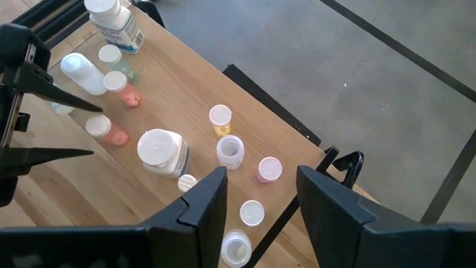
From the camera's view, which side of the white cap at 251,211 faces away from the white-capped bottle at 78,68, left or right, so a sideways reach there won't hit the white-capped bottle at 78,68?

Right.

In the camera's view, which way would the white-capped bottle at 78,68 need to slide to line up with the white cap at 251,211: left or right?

Right.

